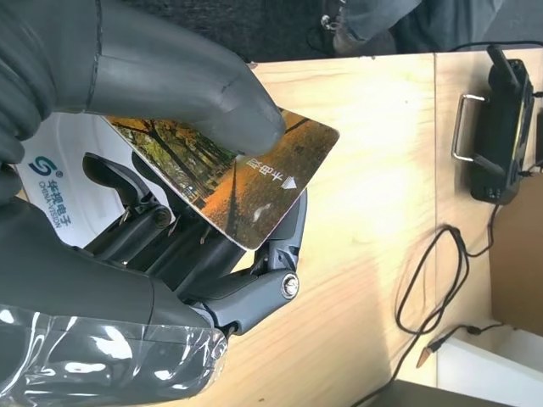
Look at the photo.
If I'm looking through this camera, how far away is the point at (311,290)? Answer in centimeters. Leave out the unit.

35.1

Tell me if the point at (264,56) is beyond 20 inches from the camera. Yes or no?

yes

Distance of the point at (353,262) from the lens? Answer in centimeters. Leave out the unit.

38.7

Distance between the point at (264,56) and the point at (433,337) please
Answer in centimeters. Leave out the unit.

96.4

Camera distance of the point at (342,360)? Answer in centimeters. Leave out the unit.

39.7

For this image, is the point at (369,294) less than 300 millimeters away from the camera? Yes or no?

no

